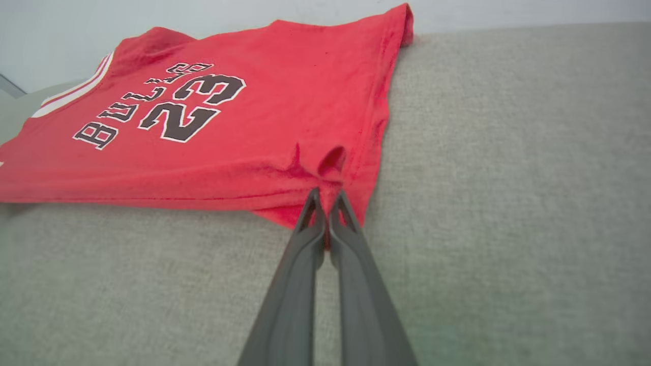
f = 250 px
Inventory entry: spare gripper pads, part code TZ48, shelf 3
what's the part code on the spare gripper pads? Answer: The part code is TZ48.
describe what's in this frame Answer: A gripper is pinching the edge of a red Bulls number 23 jersey that lies partly folded on a grey fabric-like surface.
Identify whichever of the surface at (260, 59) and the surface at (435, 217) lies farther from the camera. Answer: the surface at (260, 59)
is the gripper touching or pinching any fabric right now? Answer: Yes, the gripper tips are at a pinched fold of the fabric.
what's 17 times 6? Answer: It's 102.
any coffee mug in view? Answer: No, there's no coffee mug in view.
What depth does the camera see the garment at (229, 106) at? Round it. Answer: 21 centimetres
